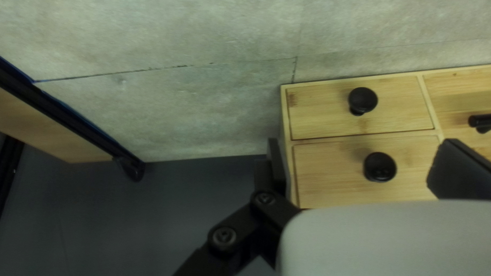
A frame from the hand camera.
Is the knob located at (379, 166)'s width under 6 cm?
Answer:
Yes
